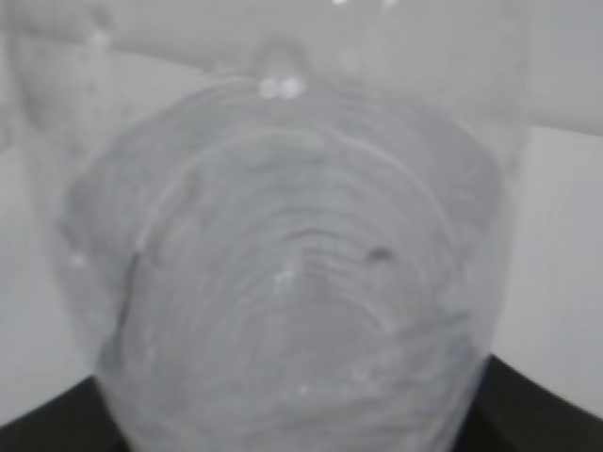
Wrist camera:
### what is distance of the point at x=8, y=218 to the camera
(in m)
It's about 0.325 metres away.

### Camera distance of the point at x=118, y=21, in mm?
Its depth is about 497 millimetres.

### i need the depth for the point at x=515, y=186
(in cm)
It's about 33.0 centimetres away.

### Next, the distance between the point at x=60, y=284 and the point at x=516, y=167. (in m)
I get 0.320 metres.

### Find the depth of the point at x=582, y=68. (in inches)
The point at x=582, y=68 sits about 14.1 inches away.

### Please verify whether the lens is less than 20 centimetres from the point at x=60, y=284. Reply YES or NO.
NO

